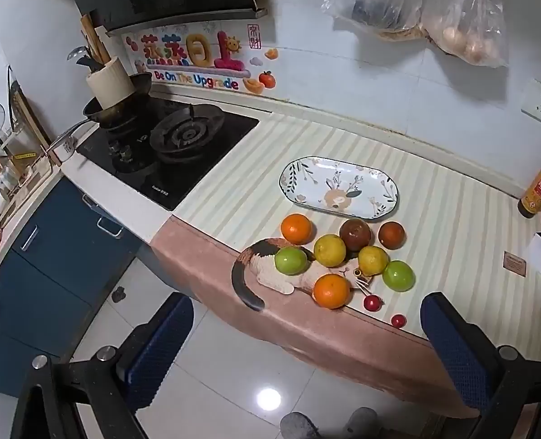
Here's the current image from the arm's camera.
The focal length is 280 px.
viewer distance to the spot at pixel 435,274 - 0.489 m
the spot at pixel 270,339 observed depth - 0.609 m
sensor-to-spot at pixel 284,99 distance - 0.819 m
the spot at pixel 284,99 to the spot at pixel 414,147 dist - 0.425 m
estimated depth of the spot at pixel 310,89 - 0.736 m
the spot at pixel 414,147 range from camera - 0.670 m
lens-to-spot at pixel 407,38 distance - 0.437 m
3D dist the spot at pixel 407,38 to the spot at pixel 270,339 - 0.741 m
